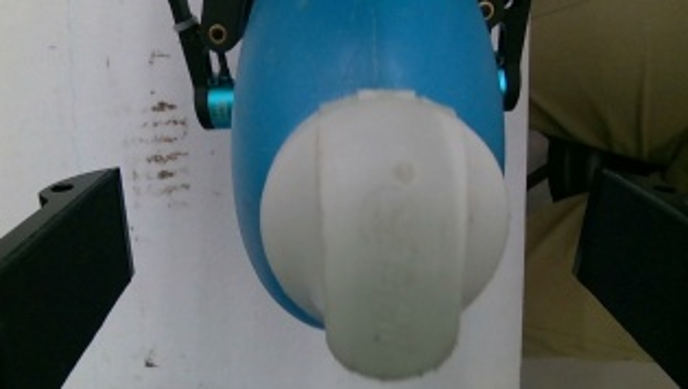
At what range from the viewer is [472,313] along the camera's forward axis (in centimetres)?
33.1

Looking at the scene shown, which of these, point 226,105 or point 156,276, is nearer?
point 226,105

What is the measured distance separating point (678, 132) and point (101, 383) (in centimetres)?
53.2

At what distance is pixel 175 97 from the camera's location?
30.6cm

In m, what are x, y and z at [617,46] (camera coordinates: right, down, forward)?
(0.238, -0.130, 0.425)

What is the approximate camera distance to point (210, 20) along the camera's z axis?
122 mm

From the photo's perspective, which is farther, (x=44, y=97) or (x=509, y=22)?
(x=44, y=97)

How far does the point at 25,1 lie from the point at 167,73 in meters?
0.107

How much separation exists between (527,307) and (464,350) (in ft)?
0.578

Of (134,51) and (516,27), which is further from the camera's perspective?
(134,51)

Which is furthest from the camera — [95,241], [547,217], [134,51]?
[547,217]

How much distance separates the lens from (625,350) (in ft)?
1.570

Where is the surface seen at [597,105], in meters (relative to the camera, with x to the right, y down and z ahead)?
(0.236, -0.083, 0.456)

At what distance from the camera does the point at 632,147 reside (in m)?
0.487

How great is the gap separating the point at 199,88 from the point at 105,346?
26.8 centimetres

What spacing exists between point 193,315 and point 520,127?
0.835 feet

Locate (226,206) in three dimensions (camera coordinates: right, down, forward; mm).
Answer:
(-80, 8, 317)

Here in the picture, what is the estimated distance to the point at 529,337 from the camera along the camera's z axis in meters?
0.489

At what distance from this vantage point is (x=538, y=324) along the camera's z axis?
1.582ft

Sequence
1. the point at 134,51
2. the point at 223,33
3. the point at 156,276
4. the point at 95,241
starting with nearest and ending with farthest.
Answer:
the point at 95,241 → the point at 223,33 → the point at 134,51 → the point at 156,276

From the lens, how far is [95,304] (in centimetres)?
8.4

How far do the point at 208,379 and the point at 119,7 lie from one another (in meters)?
0.262

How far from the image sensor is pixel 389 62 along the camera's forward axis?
82 millimetres
